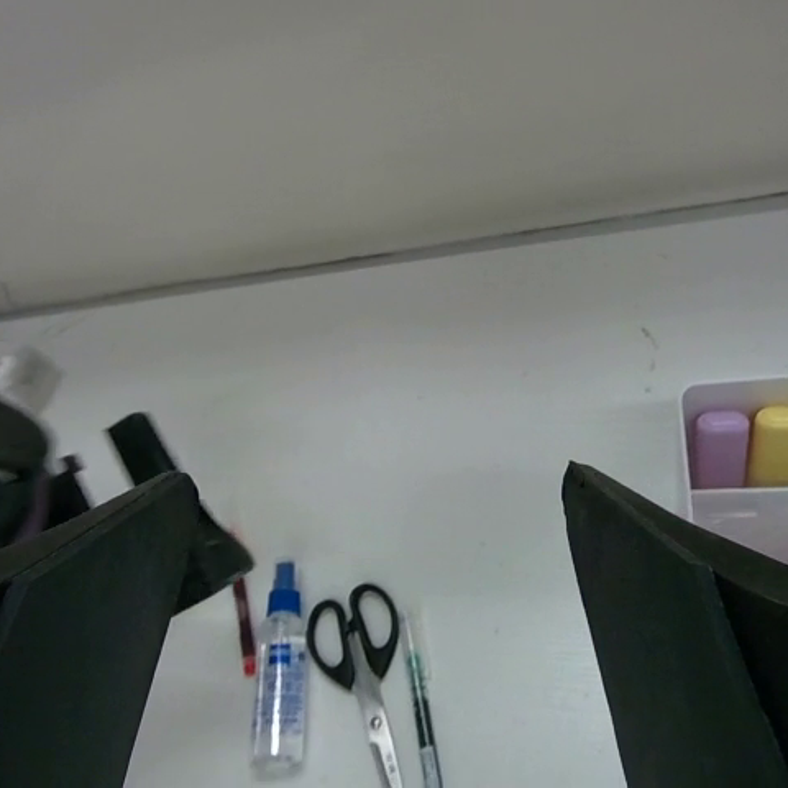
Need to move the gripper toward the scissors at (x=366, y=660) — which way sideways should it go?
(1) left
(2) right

1

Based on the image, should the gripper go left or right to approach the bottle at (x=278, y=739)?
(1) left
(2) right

1

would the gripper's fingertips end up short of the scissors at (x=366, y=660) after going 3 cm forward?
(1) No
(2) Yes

2

